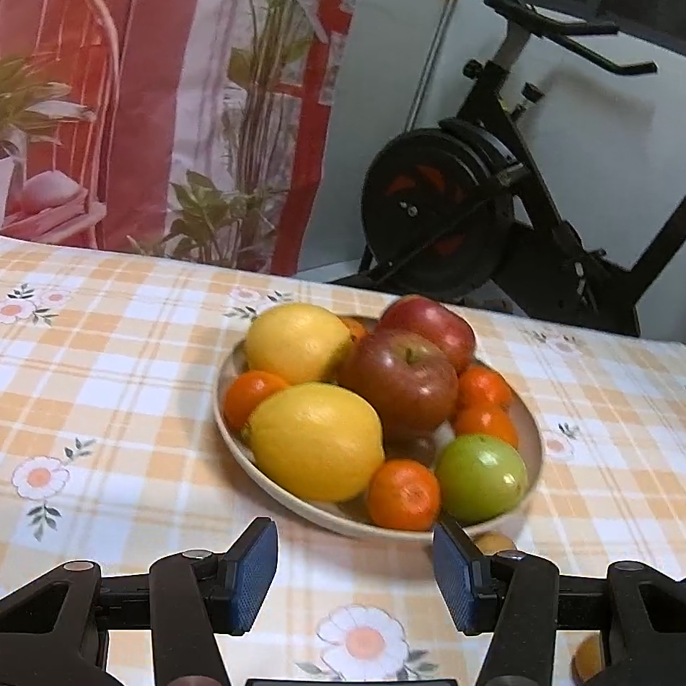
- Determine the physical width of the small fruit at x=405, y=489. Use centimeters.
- 3.4 centimeters
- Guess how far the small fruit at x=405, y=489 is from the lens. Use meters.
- 0.249 meters
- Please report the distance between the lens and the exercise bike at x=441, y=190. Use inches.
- 51.4 inches
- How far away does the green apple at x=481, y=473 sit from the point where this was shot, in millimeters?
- 256 millimeters
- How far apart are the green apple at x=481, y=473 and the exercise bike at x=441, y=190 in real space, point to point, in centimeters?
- 121.3 centimeters
